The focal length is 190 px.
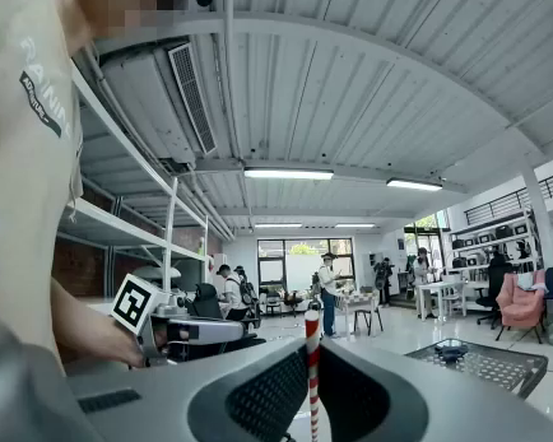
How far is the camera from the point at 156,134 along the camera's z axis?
1.880 meters

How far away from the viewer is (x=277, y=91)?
5.989ft

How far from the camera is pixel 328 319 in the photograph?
3145mm

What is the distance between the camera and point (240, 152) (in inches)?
96.23

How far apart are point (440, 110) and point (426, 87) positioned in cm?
44.0

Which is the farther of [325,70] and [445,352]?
[325,70]

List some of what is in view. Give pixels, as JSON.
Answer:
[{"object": "straw", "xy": [314, 373]}]

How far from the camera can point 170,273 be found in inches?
57.90

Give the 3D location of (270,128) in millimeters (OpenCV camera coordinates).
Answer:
(-98, -1152, 2342)

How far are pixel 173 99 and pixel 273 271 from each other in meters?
4.501

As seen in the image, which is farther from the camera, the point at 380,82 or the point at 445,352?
the point at 380,82

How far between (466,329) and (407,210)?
3658mm

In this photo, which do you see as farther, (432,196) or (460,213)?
(460,213)

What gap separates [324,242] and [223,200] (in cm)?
294.0

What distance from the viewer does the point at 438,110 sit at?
1.643m

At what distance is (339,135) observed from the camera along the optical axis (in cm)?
238.6

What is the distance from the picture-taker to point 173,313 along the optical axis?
0.273 m

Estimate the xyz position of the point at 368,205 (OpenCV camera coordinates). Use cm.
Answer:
(235.3, -44.2, 459.1)
